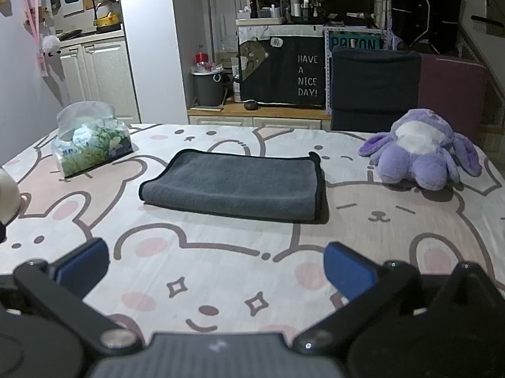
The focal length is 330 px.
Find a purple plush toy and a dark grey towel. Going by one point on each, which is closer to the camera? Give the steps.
Purple plush toy: at (415, 152), depth ≈ 50.5 cm
Dark grey towel: at (223, 184), depth ≈ 57.8 cm
Compare the depths: 50.5 < 57.8
Closer: purple plush toy
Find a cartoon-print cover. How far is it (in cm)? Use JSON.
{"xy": [183, 271], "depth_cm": 42.3}
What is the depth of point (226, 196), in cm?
53.2
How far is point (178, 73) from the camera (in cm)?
238.0
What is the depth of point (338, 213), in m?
0.493
